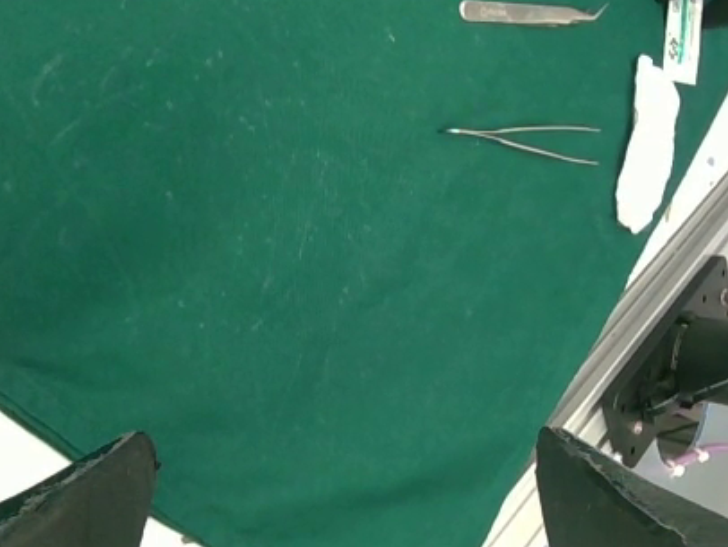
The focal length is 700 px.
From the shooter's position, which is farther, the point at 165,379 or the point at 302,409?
the point at 302,409

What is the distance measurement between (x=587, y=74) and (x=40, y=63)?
0.311 m

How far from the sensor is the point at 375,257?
1.035 ft

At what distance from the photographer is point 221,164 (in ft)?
0.853

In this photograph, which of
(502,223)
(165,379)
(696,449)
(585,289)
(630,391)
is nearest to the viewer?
(165,379)

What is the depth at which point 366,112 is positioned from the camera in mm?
306

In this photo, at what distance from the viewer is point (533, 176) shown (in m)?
0.391

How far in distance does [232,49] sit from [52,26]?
0.206 ft

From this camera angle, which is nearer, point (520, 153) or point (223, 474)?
point (223, 474)

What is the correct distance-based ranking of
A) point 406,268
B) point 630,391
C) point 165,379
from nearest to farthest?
point 165,379 < point 406,268 < point 630,391

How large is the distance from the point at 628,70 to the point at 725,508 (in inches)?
17.37

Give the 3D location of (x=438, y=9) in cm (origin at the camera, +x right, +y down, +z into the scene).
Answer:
(3.5, -12.2, 33.1)

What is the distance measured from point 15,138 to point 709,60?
495mm

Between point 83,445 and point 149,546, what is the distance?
5.1 centimetres

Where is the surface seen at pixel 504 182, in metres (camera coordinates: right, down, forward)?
(0.075, -0.048, 0.374)

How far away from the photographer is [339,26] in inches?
11.53

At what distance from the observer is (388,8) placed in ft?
1.017

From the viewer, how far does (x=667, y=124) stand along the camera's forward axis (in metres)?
0.477

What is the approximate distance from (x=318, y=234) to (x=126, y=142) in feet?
0.284

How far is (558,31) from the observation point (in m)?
0.395

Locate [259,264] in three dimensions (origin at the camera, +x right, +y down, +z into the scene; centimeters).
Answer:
(-4.1, -0.3, 27.4)

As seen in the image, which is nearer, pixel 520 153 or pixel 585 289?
pixel 520 153

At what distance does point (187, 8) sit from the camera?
0.813 ft
